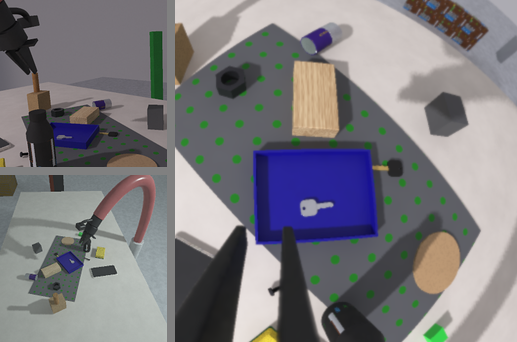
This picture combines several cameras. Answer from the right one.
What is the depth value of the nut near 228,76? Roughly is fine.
about 11 in
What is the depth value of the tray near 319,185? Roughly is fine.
about 11 in
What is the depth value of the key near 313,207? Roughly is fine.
about 10 in
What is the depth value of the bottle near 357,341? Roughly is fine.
about 6 in
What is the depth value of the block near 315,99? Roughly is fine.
about 11 in
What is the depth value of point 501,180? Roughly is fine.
about 16 in
